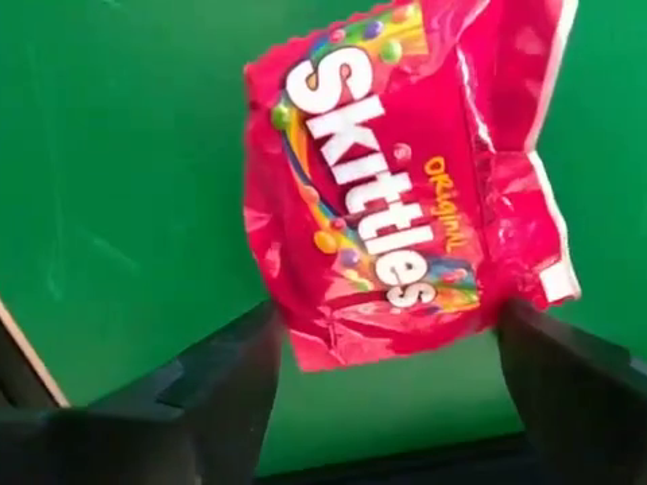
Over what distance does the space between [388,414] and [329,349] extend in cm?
4.1

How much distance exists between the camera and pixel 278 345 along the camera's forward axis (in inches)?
3.77

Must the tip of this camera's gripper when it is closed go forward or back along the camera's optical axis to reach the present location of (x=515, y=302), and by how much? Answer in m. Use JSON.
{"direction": "back", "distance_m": 0.017}

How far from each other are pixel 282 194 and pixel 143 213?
4.2 centimetres

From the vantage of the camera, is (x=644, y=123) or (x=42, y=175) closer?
(x=644, y=123)

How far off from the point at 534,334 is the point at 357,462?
71 mm

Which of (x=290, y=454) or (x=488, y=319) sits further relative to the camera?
(x=290, y=454)

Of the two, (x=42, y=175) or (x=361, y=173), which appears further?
(x=42, y=175)

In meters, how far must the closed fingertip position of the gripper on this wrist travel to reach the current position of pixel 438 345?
0.02

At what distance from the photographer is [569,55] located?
0.266 feet

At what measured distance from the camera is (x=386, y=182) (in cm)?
7.6

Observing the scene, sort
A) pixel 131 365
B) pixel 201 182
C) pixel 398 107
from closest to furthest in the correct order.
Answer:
pixel 398 107 < pixel 201 182 < pixel 131 365

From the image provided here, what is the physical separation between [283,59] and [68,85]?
5.2 centimetres

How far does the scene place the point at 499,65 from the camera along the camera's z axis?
7.2 centimetres

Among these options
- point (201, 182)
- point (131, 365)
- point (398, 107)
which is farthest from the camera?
point (131, 365)

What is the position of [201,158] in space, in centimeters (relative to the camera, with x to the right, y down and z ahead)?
(-2.7, -1.8, 9.8)

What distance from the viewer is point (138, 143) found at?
0.10 metres

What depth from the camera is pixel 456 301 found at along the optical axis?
0.09 metres

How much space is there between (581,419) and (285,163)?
6.7 centimetres

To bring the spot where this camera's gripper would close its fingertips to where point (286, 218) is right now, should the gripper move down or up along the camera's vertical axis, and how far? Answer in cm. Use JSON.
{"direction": "up", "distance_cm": 2.4}

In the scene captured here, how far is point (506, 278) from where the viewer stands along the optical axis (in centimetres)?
8.5

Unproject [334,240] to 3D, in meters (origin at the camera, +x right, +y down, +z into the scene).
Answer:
(0.002, 0.000, 0.081)

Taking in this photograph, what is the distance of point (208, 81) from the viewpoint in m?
0.09

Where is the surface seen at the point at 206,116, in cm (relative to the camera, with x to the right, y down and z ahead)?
(-2.4, -2.7, 9.4)

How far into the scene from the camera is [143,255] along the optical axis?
4.33 inches

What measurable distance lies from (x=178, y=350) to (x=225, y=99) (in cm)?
6.8

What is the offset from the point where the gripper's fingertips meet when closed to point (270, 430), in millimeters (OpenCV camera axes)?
(-34, 35, 20)
